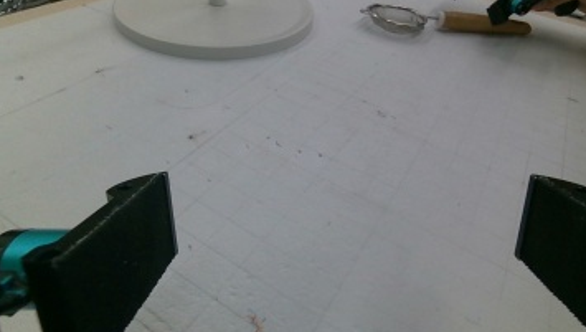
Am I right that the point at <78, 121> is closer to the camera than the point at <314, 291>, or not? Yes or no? No
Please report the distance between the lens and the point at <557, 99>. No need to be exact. About 13 inches
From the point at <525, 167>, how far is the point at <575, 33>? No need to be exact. About 14 inches
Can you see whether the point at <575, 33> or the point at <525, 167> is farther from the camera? The point at <575, 33>
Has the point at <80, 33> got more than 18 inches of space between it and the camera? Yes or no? No
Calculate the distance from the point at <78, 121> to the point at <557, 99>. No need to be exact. About 16 inches
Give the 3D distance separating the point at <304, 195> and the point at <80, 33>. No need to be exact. About 11 inches
